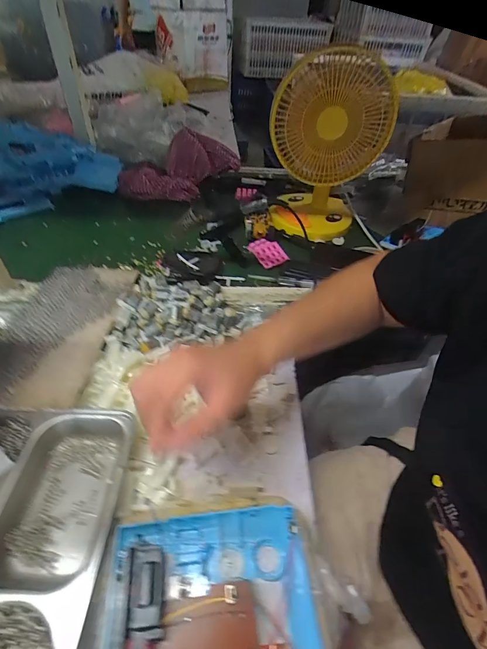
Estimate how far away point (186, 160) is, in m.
0.83
